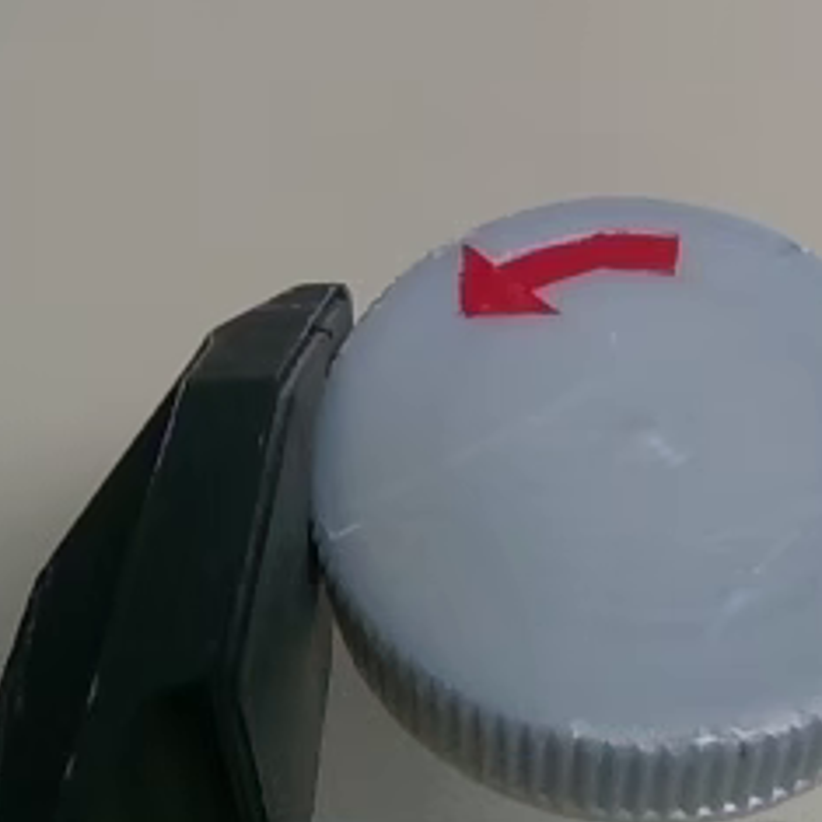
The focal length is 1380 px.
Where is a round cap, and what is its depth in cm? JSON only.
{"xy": [641, 519], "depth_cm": 9.8}
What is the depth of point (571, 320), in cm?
10.9
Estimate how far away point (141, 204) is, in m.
0.213
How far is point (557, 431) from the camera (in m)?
0.102
